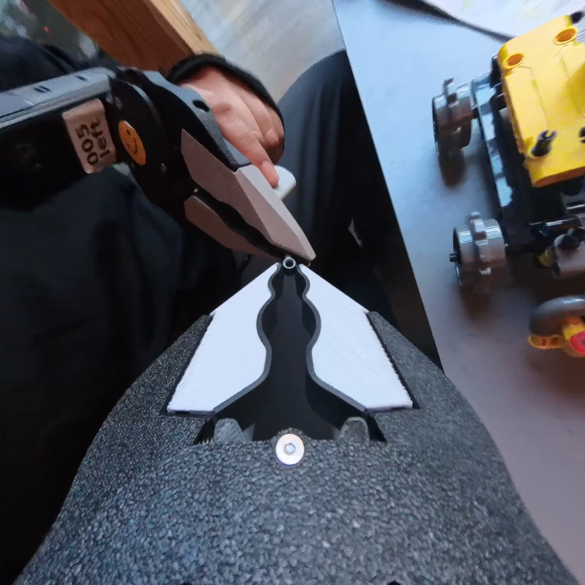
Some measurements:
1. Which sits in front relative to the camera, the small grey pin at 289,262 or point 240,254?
the small grey pin at 289,262
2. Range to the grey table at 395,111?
approximately 18.1 centimetres
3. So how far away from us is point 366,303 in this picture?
approximately 35.2 centimetres
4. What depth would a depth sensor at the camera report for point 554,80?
approximately 10.0 centimetres
